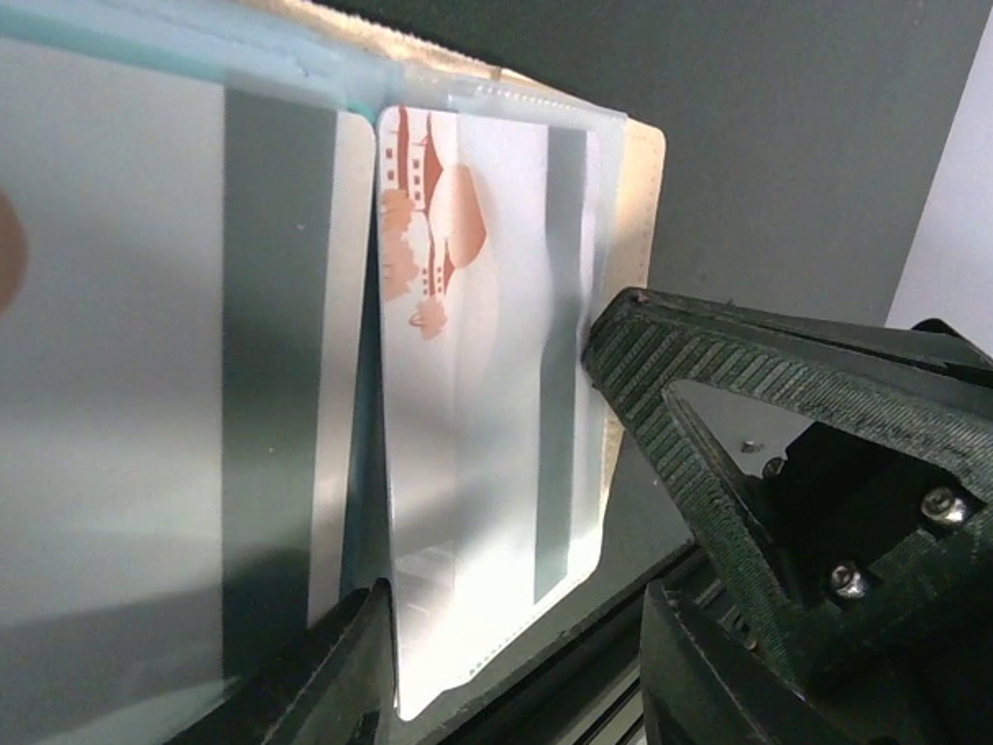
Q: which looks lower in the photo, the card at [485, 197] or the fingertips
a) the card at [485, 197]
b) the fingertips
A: b
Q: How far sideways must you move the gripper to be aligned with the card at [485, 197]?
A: Left by 0.5 cm
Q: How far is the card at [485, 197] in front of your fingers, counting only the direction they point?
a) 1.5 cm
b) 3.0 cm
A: a
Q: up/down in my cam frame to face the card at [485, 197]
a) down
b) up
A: b
